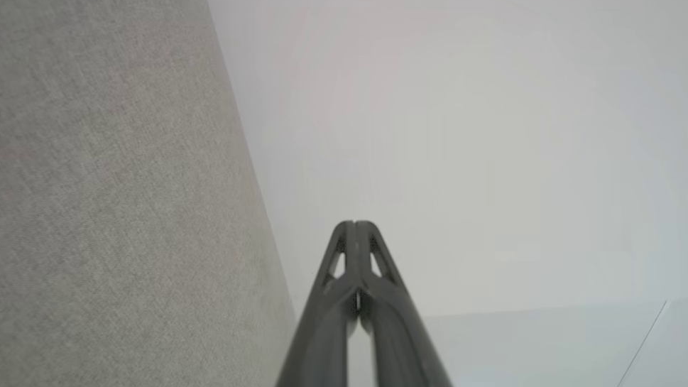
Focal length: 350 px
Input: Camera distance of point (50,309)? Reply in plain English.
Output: The distance between the lens and point (50,309) is 154 mm.
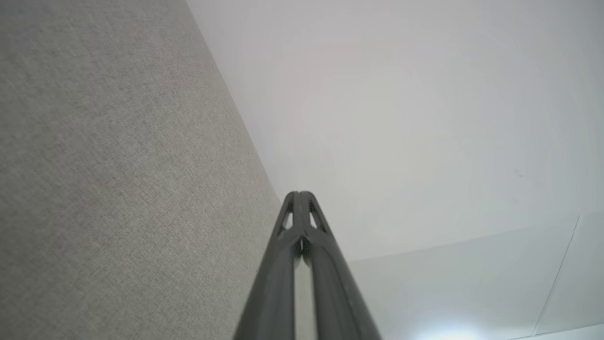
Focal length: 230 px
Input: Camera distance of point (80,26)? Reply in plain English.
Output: The distance between the lens and point (80,26) is 162 mm.
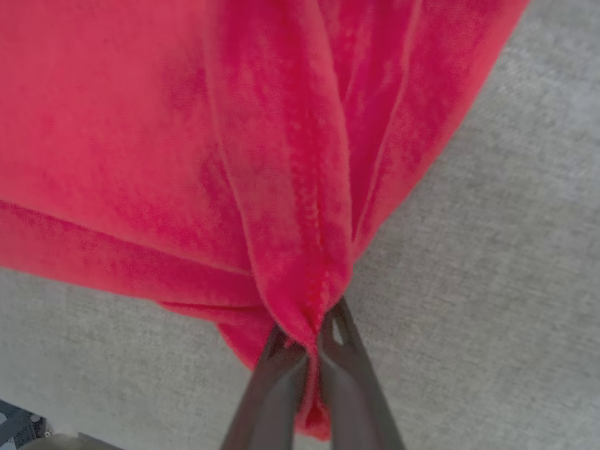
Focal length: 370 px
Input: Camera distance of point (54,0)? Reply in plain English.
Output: The distance between the lens and point (54,0) is 84 mm.
